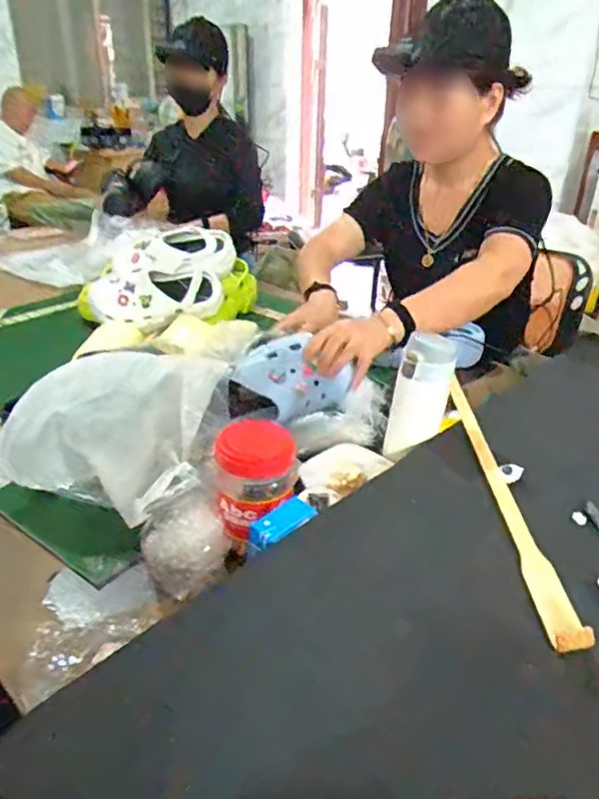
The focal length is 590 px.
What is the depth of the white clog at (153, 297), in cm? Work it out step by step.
Endpoints: (85, 299), (223, 299)
Physical size ≈ 27.3 cm
Size in pixels = 223 - 85 = 138 px
Depth = focal length · physical size / size in pixels = 590 · 27.3 / 138 = 116.7 cm
